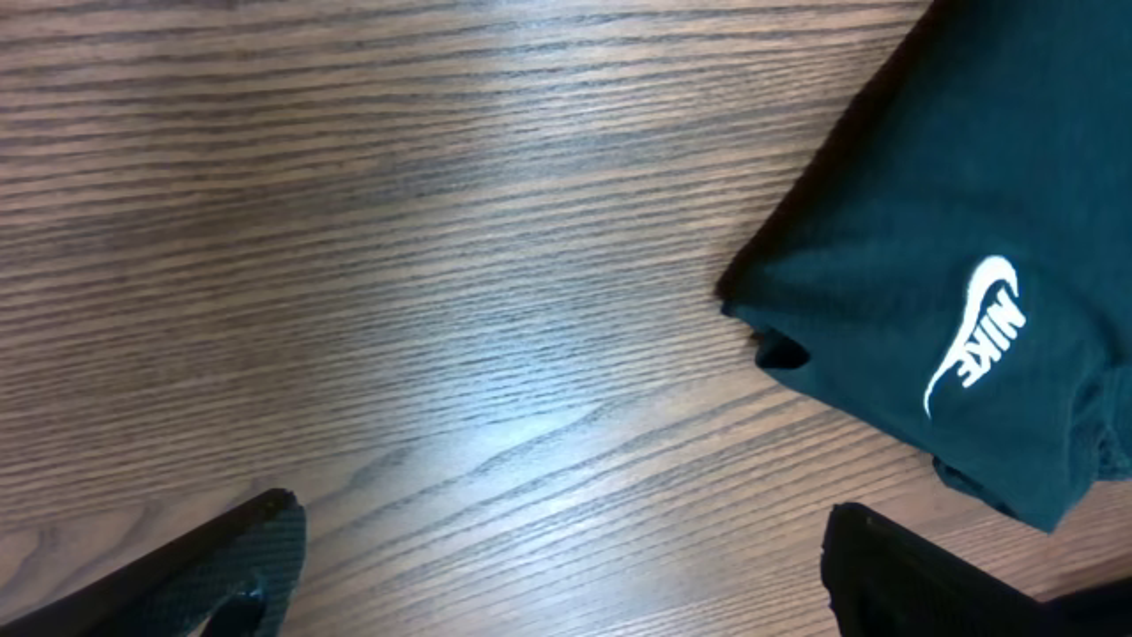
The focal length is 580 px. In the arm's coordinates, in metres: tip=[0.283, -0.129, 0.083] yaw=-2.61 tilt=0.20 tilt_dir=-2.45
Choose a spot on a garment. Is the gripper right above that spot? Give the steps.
Garment: at (929, 280)
Where the gripper would land: (504, 305)
Offset right in the image ≈ 0.128 m
Offset up in the image ≈ 0.011 m
Image right, in the arm's axes = (cos(yaw), sin(yaw)) = (cos(-2.61), sin(-2.61)) = (-0.862, -0.507)
Image up, in the arm's axes = (-sin(yaw), cos(yaw)) = (0.507, -0.862)
Move = offset right × image right + offset up × image up = 0.128 × (-0.862, -0.507) + 0.011 × (0.507, -0.862) = (-0.105, -0.074) m
Target = tip + move = (0.283, -0.129) + (-0.105, -0.074) = (0.178, -0.203) m
Length of the move = √((-0.105)² + (-0.074)²) = 0.128 m
Lined up (within 0.02 m)? 0.128 ≥ 0.02, so no
